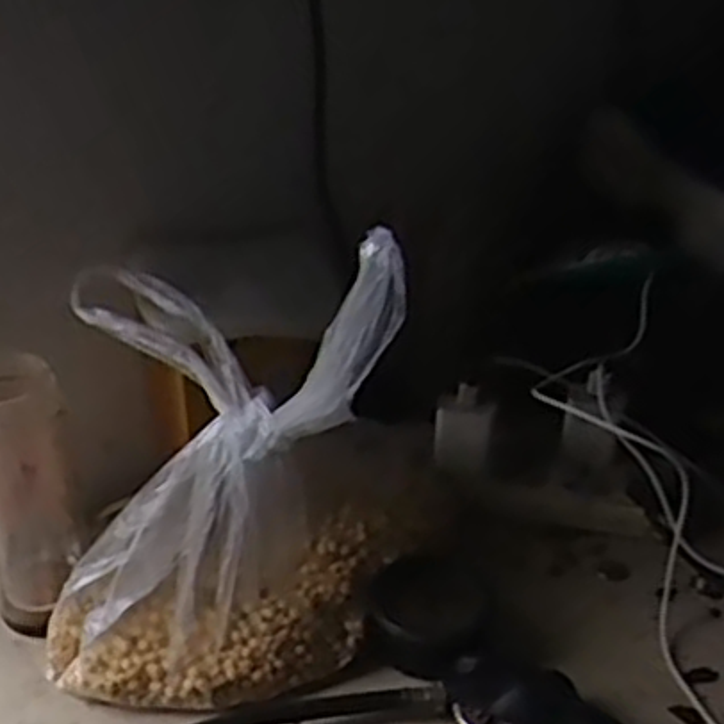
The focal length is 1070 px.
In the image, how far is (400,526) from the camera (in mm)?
670

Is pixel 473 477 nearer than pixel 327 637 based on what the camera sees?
No

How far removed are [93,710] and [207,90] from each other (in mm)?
388

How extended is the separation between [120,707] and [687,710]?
32.2 centimetres

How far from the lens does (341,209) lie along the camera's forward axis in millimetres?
749

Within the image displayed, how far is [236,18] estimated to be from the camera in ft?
2.181

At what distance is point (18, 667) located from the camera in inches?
24.72

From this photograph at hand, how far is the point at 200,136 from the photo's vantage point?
691 mm

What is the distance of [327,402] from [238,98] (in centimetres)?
25.1

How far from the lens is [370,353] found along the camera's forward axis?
510 mm

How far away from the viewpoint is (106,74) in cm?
68.4

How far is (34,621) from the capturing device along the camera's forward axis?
0.643m

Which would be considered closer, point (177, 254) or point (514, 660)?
point (514, 660)

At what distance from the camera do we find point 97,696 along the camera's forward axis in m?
0.595

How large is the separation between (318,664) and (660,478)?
0.235 m

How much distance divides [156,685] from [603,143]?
1.599 feet

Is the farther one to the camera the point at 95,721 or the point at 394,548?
the point at 394,548

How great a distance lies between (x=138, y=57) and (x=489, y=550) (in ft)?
1.255

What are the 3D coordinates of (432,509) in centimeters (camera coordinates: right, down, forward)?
(4.6, 9.6, 70.1)

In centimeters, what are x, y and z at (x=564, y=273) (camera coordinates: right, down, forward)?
(13.7, -5.9, 75.6)

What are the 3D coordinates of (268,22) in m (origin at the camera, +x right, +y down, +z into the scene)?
(-0.058, -0.205, 0.665)
